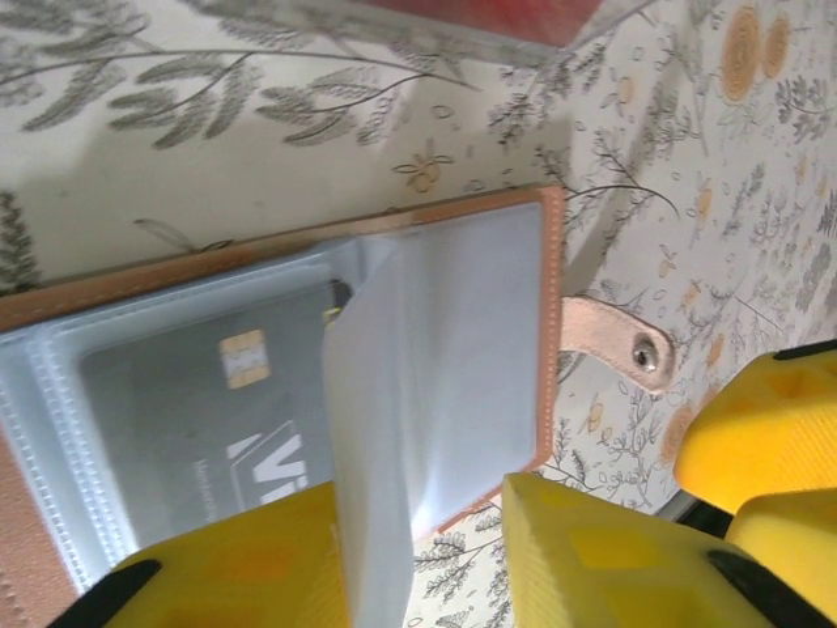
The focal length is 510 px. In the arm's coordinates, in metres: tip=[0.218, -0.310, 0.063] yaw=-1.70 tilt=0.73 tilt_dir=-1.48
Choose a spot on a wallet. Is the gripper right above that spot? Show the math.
Wallet: at (373, 356)
Spot straight below the gripper: (329, 426)
Gap right in the picture ≈ -0.001 m
Gap up in the picture ≈ 0.025 m
Picture right, in the arm's axes = (cos(yaw), sin(yaw)) = (cos(-1.70), sin(-1.70)) = (-0.129, -0.992)
Picture up, in the arm's axes = (-sin(yaw), cos(yaw)) = (0.992, -0.129)
Move = gap right × picture right + gap up × picture up = -0.001 × (-0.129, -0.992) + 0.025 × (0.992, -0.129) = (0.025, -0.002) m
New position = tip + move = (0.218, -0.310) + (0.025, -0.002) = (0.243, -0.312) m
Length of the move = √(0.025² + (-0.002)²) = 0.025 m
Lined up (within 0.02 m)? 0.025 ≥ 0.02, so no
